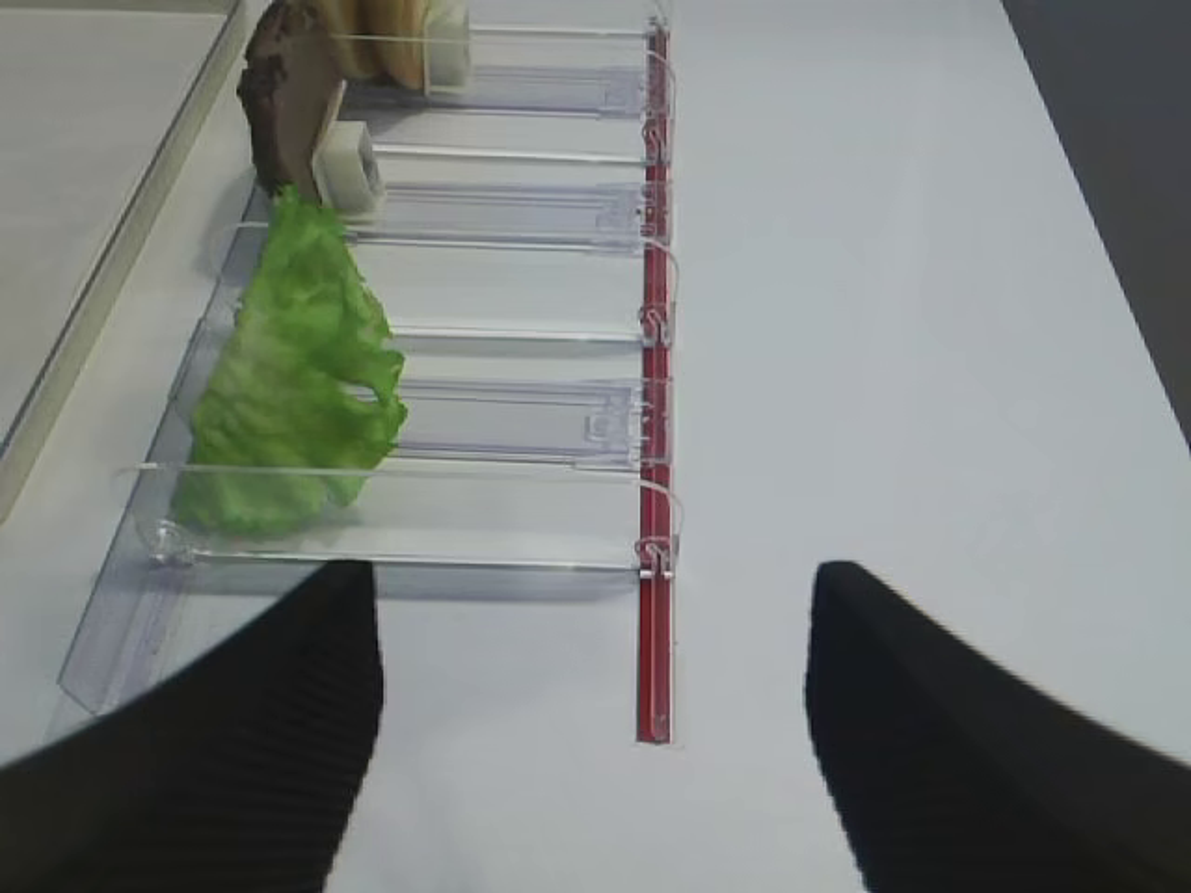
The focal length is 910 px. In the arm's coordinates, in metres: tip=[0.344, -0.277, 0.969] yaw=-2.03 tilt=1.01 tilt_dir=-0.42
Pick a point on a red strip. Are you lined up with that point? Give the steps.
Red strip: pixel (652, 373)
Going straight down, the gripper lands at: (627, 856)
Offset right in the image ≈ 0.013 m
Offset up in the image ≈ 0.178 m
Image right, in the arm's axes = (cos(yaw), sin(yaw)) = (cos(-2.03), sin(-2.03)) = (-0.443, -0.896)
Image up, in the arm's axes = (-sin(yaw), cos(yaw)) = (0.896, -0.443)
Move = offset right * image right + offset up * image up = 0.013 * (-0.443, -0.896) + 0.178 * (0.896, -0.443) = (0.154, -0.091) m
New position = tip + move = (0.344, -0.277) + (0.154, -0.091) = (0.498, -0.368) m
Distance to move = sqrt(0.154^2 + (-0.091)^2) = 0.179 m
Lined up (within 0.02 m)? 0.179 >= 0.02, so no
